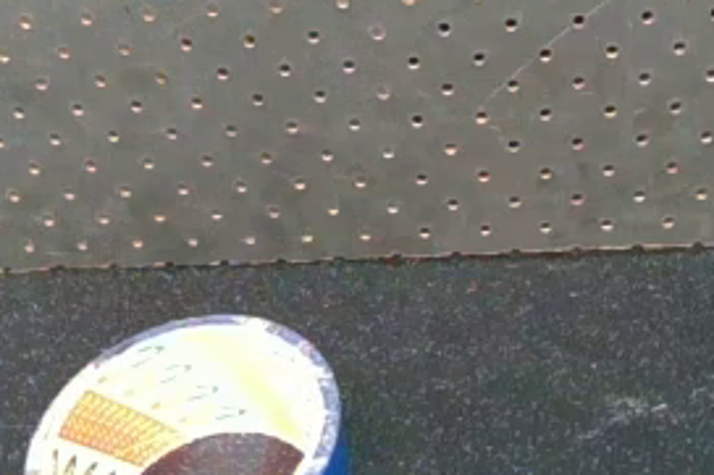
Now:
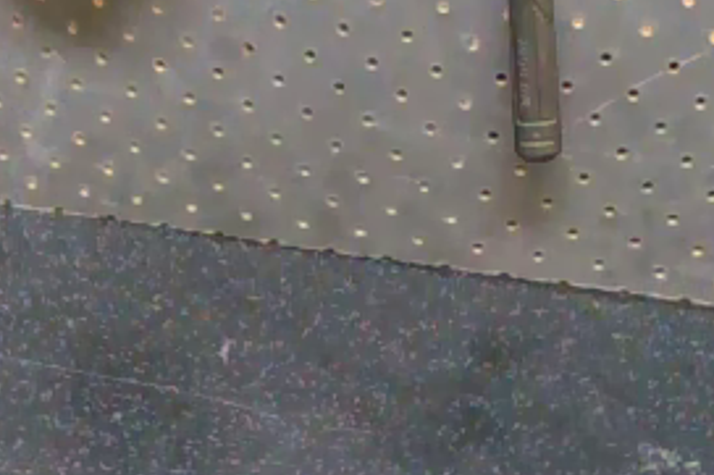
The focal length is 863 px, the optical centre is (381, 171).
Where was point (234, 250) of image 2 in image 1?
[187, 278]
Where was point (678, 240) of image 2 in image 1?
[618, 189]
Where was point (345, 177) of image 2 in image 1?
[281, 186]
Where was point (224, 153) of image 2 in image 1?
[158, 184]
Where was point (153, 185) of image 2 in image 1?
[95, 227]
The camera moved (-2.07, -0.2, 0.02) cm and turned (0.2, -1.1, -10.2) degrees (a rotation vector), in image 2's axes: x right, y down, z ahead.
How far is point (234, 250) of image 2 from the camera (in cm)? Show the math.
In image 1: (187, 278)
Lens distortion: small
Without the rotation = (187, 278) rotated by (-0.2, 1.1, 10.2) degrees = (188, 246)
Disparity in x = 188 - 234 = -46 px
Pixels from centre = 188 - 381 = -193 px
Depth = (focal length * move right - pixels from centre * move ahead) / disparity = (863 * (-2.07) - (-193) * 0.02) / (-46) = (-1786.41 - (-3.86)) / (-46) = -1782.55 / (-46) = 38.8 cm
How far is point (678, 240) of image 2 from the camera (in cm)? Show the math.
In image 1: (618, 189)
Lens distortion: small
Without the rotation = (618, 189) rotated by (-0.2, 1.1, 10.2) degrees = (629, 235)
Disparity in x = 629 - 678 = -49 px
Pixels from centre = 629 - 381 = 248 px
Depth = (focal length * move right - pixels from centre * move ahead) / disparity = (863 * (-2.07) - 248 * 0.02) / (-49) = (-1786.41 - 4.96) / (-49) = -1791.37 / (-49) = 36.6 cm
